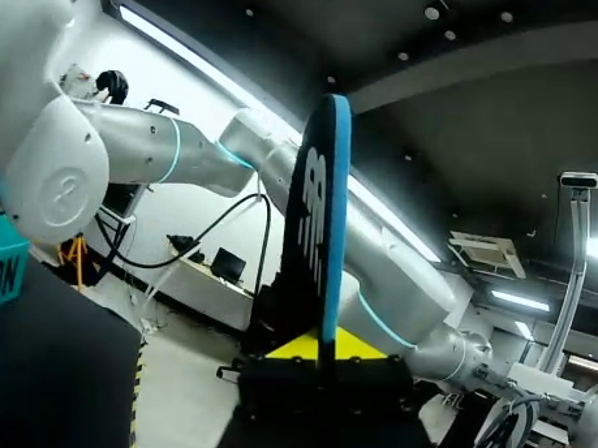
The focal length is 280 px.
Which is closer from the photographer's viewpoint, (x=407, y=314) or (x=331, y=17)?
(x=407, y=314)

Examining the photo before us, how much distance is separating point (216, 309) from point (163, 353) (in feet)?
4.144

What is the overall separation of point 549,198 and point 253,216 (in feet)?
11.911

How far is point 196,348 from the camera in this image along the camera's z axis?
238.0 cm

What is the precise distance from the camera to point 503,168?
251.4 cm

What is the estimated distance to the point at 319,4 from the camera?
2.007 m

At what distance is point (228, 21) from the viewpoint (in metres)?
2.453

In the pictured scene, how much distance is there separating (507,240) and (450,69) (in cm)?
229.4

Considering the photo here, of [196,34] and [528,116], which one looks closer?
[528,116]

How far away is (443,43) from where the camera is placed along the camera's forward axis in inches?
60.14

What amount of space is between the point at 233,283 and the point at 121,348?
7.267 feet

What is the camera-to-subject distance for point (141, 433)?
95.4cm

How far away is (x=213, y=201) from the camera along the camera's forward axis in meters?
2.976

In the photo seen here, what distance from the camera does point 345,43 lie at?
7.686 feet

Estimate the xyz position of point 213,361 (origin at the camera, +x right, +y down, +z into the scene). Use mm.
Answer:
(-859, 1313, 2333)

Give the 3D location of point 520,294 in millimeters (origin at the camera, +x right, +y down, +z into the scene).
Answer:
(3892, 1247, 3575)
